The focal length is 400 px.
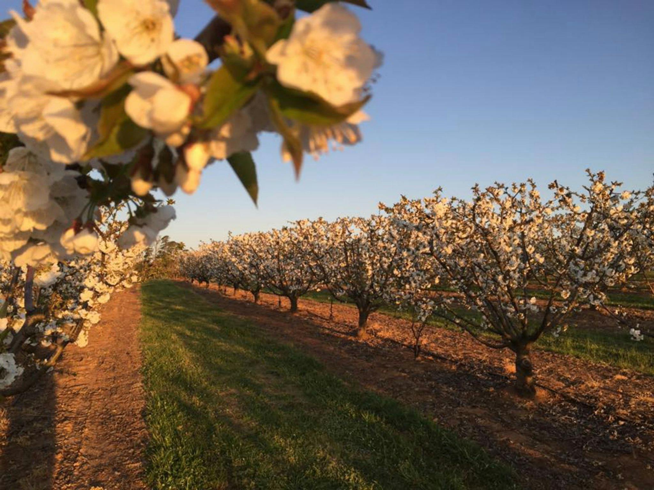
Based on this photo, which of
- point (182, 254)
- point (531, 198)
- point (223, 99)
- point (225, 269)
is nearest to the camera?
point (223, 99)

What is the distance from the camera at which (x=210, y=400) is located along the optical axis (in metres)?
7.60

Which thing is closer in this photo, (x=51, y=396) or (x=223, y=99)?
(x=223, y=99)

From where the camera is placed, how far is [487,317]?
7.66 m

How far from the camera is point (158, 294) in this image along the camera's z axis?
30.0m

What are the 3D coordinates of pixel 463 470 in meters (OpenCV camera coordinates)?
(1.78, 2.93, 5.14)

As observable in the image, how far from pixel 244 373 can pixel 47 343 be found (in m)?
4.00

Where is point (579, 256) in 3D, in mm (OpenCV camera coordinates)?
(4262, 202, 6672)

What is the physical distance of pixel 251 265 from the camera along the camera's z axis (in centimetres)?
2189

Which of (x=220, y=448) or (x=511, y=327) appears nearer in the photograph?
(x=220, y=448)

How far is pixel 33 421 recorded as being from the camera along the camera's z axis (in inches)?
267

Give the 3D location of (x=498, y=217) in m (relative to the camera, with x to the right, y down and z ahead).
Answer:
(3.39, -0.54, 7.80)

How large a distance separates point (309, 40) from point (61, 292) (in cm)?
1159

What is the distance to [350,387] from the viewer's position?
26.8 ft

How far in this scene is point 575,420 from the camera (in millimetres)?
6410

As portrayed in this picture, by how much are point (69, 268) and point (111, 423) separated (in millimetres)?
3437

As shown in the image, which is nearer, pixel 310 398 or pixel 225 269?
pixel 310 398

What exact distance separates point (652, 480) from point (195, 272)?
155ft

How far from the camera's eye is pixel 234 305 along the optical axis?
2275cm

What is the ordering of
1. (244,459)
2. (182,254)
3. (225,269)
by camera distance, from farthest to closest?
(182,254) > (225,269) > (244,459)

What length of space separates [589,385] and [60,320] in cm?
1019

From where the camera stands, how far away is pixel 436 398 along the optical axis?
24.6ft

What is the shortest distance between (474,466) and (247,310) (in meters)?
16.3
